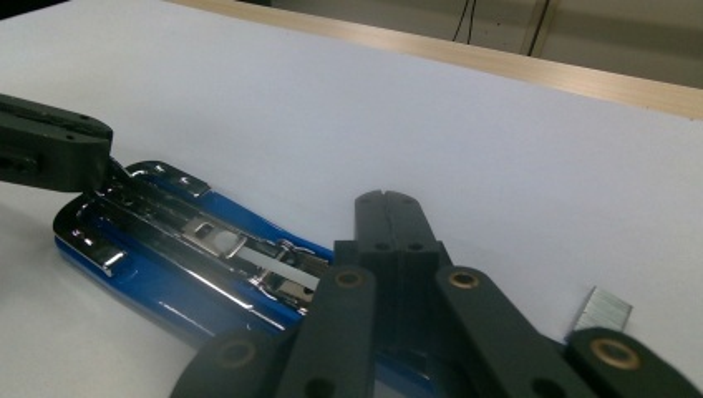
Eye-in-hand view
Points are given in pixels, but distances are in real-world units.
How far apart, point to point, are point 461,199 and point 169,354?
140 mm.
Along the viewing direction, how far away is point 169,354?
124 mm.
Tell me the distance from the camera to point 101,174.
143 mm.
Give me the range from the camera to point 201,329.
121 mm.
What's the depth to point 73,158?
130 mm.
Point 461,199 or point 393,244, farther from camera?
Point 461,199.
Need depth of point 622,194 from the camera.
180 mm.
